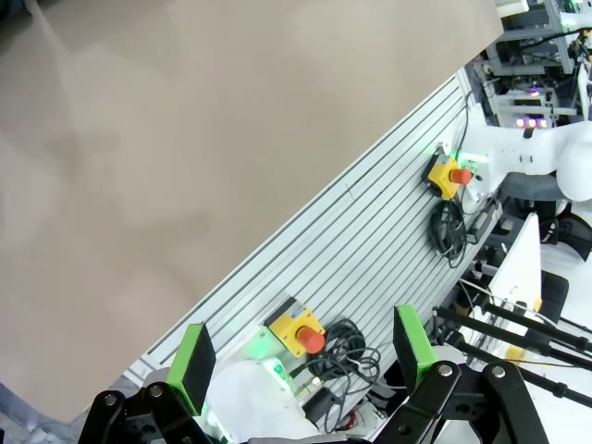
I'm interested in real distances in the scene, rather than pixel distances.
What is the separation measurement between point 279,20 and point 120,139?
0.231 metres

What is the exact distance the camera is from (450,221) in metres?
0.811

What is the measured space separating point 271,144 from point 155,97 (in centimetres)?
14.4

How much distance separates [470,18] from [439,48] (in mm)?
174

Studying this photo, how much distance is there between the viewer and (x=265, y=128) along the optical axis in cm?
37.5

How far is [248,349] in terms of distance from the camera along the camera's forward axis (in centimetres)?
58.5

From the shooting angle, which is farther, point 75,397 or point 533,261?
point 533,261

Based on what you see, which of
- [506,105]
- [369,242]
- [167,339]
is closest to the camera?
[167,339]

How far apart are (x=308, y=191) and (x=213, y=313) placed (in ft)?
0.896

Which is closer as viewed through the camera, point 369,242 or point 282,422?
point 282,422

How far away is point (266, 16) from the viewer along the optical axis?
34.3 centimetres

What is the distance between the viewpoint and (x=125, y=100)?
0.286 m

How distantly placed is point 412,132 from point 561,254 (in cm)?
238.0

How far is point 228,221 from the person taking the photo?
1.231 feet

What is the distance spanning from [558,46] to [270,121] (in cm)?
239.8

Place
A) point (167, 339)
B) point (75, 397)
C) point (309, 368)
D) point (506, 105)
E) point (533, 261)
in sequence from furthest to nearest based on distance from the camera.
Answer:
point (506, 105), point (533, 261), point (309, 368), point (167, 339), point (75, 397)

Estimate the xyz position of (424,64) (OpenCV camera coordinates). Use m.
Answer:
(0.213, -0.277, 0.497)

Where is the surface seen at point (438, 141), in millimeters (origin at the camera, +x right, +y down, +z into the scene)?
(347, -214, 763)

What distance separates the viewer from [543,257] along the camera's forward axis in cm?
222.7

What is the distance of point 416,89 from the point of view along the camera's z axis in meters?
0.497

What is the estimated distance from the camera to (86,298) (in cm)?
30.2

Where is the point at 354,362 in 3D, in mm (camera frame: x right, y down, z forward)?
(127, 304, 711)

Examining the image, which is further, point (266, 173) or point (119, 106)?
point (266, 173)
